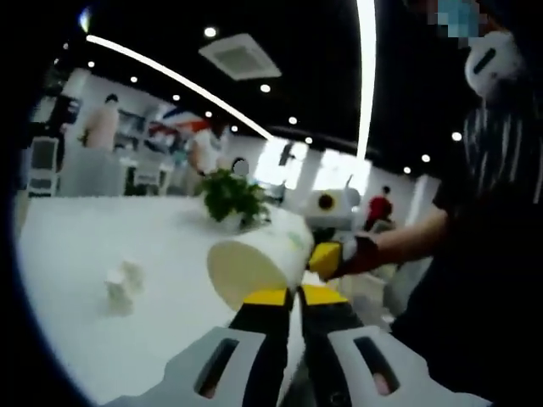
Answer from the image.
Estimate the camera's range to the spot at (291,135). Report lengths in m. Answer in JSON.
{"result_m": 5.7}
Estimate the camera's range to the spot at (295,171). Report lengths in m. Answer in JSON.
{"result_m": 5.7}
Estimate the camera's range to the spot at (257,162). Report lengths in m. Answer in JSON.
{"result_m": 6.1}
Estimate the camera's range to the spot at (315,181). Report lengths in m. Answer in JSON.
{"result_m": 5.6}
